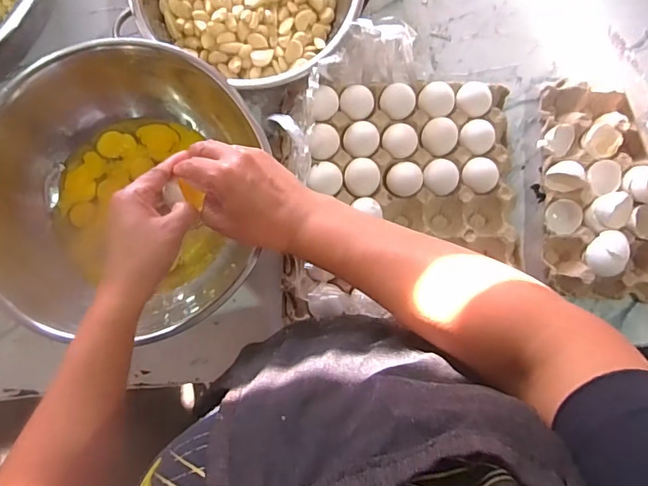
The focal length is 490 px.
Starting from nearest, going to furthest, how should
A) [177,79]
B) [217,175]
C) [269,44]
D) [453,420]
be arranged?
[453,420] → [217,175] → [177,79] → [269,44]

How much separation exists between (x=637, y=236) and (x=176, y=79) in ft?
1.863

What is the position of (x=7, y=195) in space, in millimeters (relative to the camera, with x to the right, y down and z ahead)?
(-339, -52, 503)

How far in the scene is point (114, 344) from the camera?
0.380 m

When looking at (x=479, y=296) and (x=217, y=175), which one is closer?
(x=479, y=296)

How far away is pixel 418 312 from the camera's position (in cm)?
35.1

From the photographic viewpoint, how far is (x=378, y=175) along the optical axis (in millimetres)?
569

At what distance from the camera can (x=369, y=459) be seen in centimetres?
23.9

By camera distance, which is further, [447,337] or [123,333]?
[123,333]

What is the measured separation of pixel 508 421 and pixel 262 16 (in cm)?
53.0

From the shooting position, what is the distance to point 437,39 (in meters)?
0.655

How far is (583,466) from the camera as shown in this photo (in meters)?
0.254

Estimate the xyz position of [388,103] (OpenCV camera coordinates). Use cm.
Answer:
(7.7, -16.9, 58.7)

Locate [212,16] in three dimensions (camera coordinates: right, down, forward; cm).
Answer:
(-13.6, -27.4, 57.2)

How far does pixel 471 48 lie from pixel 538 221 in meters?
0.249

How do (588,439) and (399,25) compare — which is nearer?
(588,439)

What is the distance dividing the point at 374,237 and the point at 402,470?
0.184m

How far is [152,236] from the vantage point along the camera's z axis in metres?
0.390

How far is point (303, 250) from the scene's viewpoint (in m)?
0.391

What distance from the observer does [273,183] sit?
0.397 meters

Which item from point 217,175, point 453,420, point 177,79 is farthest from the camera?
point 177,79

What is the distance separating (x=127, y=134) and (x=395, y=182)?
333 millimetres

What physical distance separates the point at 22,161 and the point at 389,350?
0.430m
